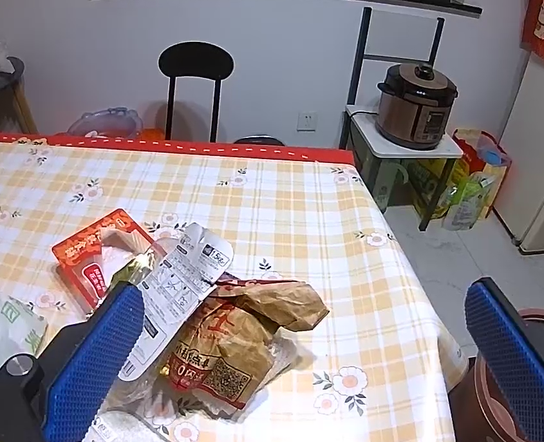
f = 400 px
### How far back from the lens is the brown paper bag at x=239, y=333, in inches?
The camera is 14.7 in from the brown paper bag at x=239, y=333.

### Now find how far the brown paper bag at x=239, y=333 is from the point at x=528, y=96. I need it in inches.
Looks like 67.1 in.

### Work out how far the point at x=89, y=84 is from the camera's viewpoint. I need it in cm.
Maybe 141.4 cm.

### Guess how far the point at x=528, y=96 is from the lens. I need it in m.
Approximately 1.433 m.

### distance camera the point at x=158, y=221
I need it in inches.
24.0 in.

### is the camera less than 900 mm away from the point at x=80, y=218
yes

